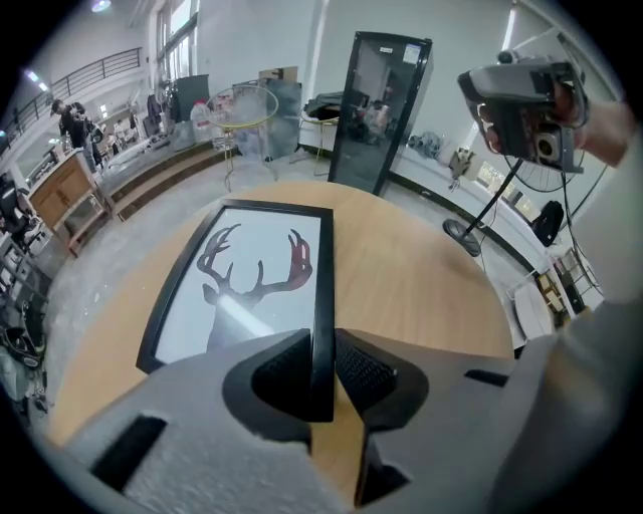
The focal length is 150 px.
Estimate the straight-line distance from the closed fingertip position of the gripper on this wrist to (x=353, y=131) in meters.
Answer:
1.039

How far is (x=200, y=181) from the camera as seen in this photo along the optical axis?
1.102 meters

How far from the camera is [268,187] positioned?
230 mm

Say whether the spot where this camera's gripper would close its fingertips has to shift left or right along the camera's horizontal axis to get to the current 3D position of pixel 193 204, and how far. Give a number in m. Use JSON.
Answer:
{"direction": "left", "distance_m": 0.953}

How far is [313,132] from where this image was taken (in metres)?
1.501

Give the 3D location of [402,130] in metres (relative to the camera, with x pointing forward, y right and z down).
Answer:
(0.620, 0.436, -0.676)

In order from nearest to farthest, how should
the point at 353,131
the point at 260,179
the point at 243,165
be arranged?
1. the point at 353,131
2. the point at 260,179
3. the point at 243,165

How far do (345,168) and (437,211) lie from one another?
1.065 m

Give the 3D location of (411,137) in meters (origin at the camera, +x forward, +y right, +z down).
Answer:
(1.131, 0.881, -1.159)

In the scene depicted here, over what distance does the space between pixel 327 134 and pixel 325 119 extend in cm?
52.3

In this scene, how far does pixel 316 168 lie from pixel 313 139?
1.747 feet

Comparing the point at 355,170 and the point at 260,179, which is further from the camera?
the point at 260,179

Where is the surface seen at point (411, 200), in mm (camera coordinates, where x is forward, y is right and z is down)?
(1303, 875, -535)

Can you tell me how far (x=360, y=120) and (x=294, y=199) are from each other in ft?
2.879

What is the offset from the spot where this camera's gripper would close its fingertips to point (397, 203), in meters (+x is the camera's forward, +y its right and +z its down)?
(1.108, 0.662, -0.512)

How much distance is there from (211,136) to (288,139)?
1024 mm

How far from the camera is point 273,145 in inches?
53.05

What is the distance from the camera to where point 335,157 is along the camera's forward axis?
3.018 feet

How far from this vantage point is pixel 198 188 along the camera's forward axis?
103.0 cm

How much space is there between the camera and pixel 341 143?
832mm

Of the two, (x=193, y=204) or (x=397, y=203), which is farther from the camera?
(x=397, y=203)

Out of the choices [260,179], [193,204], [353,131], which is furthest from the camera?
[260,179]

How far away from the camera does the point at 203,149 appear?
1342 mm

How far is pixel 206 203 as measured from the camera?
91.6 cm

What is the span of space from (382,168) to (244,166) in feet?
4.308
